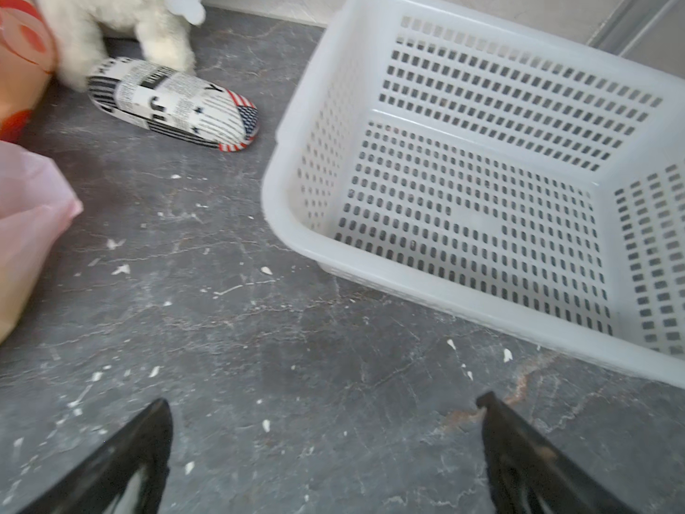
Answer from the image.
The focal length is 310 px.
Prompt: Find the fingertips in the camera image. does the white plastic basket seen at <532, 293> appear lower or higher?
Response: Higher

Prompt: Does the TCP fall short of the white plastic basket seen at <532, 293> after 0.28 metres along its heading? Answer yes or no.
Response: No

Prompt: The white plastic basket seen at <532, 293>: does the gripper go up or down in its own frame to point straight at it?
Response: Down

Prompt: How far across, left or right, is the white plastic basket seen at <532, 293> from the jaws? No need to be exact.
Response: 7 inches to the right

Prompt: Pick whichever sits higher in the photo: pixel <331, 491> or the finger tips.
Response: The finger tips

